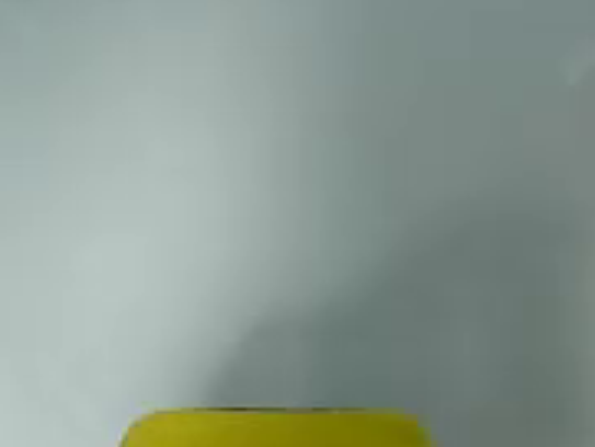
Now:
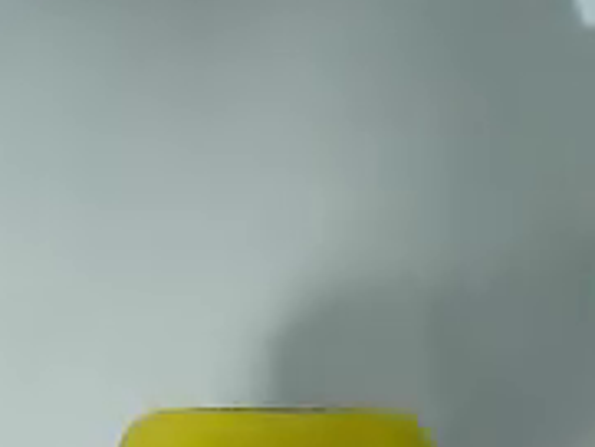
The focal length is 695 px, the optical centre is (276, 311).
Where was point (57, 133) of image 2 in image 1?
out of view
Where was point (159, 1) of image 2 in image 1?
out of view
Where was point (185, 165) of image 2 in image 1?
out of view
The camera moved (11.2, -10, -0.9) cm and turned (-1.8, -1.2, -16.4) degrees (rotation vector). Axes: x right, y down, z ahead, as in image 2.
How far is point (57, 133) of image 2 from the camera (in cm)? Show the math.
In image 1: out of view, so can't triangulate
Depth by eye ~ 17.9 cm
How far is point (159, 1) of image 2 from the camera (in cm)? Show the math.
In image 1: out of view, so can't triangulate
Depth by eye ~ 18.2 cm
